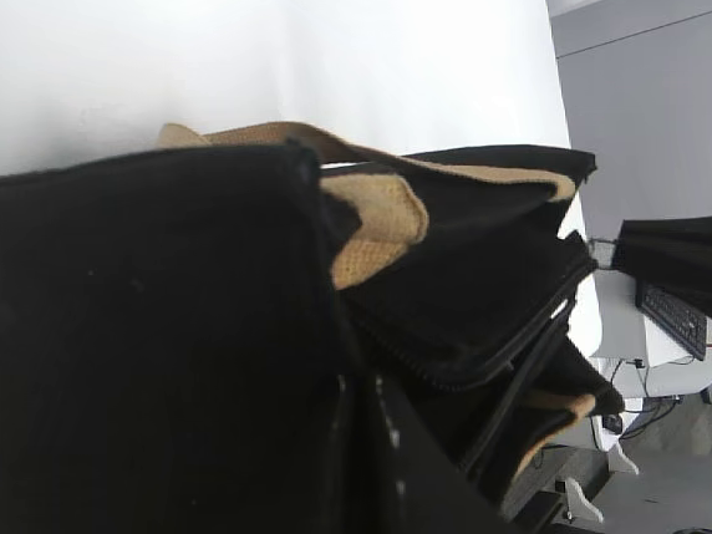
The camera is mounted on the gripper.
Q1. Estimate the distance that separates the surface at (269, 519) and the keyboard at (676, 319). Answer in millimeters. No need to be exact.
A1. 1025

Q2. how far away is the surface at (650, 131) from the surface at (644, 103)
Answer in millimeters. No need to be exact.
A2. 35

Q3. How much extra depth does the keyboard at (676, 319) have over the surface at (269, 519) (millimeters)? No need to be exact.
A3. 890

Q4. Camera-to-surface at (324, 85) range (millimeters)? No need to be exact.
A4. 375

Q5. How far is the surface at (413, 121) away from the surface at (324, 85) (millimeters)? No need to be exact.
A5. 82

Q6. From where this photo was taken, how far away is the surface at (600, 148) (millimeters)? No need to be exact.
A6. 800

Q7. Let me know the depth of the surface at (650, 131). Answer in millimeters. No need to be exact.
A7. 760

